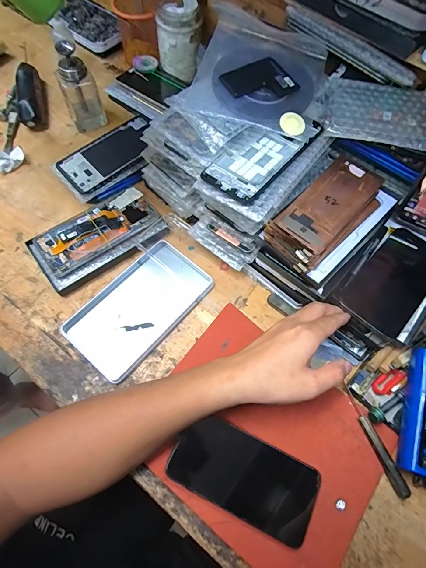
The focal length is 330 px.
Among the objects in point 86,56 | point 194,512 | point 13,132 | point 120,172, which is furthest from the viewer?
point 86,56

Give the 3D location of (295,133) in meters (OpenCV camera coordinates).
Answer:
(0.094, -0.173, 0.381)

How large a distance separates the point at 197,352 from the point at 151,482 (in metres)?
0.15

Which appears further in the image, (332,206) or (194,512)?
(332,206)

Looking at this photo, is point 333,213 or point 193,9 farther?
point 193,9

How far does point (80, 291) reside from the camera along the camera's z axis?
0.44 m

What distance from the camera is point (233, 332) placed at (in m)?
0.42

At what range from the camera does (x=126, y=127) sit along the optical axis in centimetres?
52.2

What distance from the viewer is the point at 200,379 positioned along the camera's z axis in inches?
12.77

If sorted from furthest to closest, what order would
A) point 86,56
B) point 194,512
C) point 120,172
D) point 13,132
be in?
point 86,56, point 13,132, point 120,172, point 194,512

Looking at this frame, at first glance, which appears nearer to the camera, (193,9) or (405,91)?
(405,91)

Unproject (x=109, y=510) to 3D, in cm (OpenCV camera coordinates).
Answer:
(-13.6, 29.7, 43.5)

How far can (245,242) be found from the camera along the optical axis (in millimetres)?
420

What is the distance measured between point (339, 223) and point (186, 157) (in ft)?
0.66

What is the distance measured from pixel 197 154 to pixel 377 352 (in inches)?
12.77

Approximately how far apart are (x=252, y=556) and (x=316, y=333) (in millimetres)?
231

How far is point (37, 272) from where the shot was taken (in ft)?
1.48

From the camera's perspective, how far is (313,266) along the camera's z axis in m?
0.39

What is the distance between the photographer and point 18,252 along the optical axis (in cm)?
46.0

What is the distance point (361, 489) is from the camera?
1.189ft

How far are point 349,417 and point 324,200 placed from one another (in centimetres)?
26.5

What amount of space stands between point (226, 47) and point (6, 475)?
0.52m

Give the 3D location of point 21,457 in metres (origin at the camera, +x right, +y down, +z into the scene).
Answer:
(-0.172, 0.157, 0.298)
